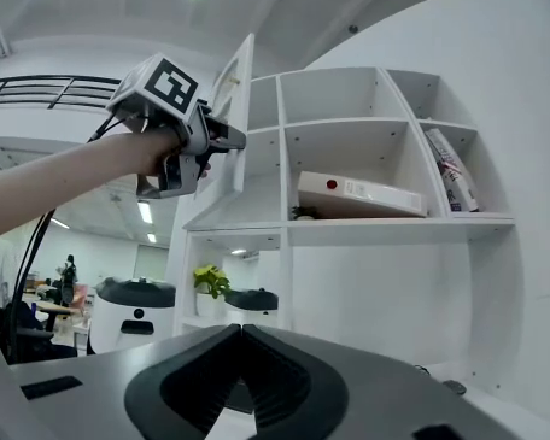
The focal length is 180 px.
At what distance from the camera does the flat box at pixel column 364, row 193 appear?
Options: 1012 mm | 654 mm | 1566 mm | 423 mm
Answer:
423 mm
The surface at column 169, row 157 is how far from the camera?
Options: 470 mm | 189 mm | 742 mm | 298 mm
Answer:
189 mm
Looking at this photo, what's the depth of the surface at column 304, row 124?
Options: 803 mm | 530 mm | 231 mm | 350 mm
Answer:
530 mm
